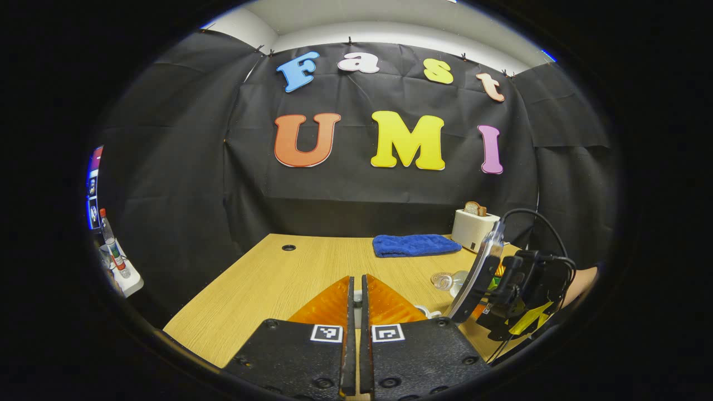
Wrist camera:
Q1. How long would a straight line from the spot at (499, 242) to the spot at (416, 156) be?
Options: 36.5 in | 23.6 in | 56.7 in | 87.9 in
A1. 23.6 in

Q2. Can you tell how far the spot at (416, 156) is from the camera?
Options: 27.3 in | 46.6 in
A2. 27.3 in

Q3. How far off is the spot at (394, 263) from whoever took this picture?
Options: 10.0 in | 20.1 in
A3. 20.1 in

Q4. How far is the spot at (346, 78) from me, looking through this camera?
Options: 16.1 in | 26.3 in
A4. 26.3 in

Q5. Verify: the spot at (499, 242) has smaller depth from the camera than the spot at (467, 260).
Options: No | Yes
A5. Yes

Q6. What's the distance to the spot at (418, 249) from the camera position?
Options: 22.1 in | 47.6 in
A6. 22.1 in

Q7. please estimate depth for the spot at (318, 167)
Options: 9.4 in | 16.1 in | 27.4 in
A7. 27.4 in

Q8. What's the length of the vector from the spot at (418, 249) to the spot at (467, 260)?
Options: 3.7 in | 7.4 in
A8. 7.4 in

